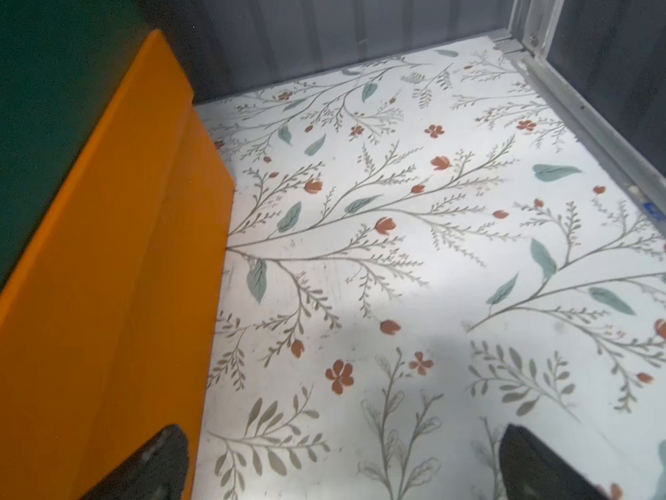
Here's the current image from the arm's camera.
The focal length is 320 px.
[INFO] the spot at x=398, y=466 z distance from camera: 15.3 centimetres
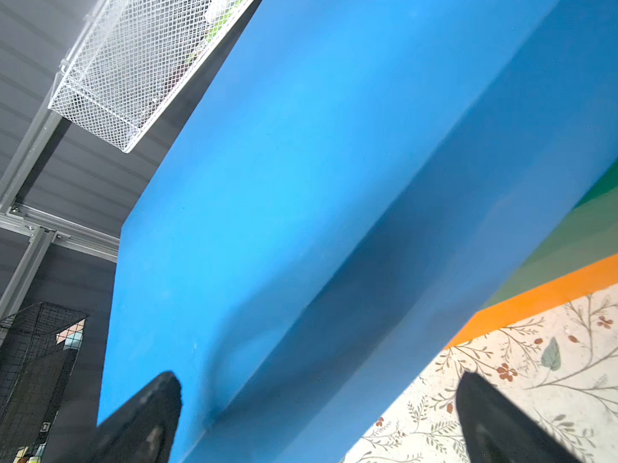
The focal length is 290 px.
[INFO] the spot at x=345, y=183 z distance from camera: 10.0 centimetres
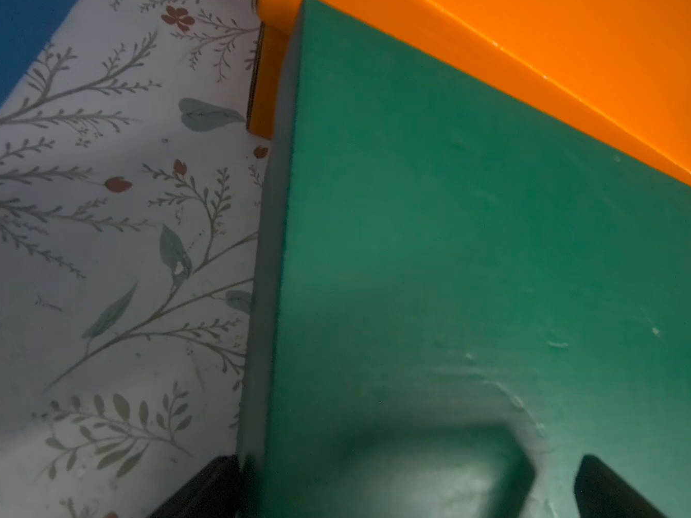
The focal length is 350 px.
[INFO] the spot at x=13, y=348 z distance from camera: 16.3 centimetres
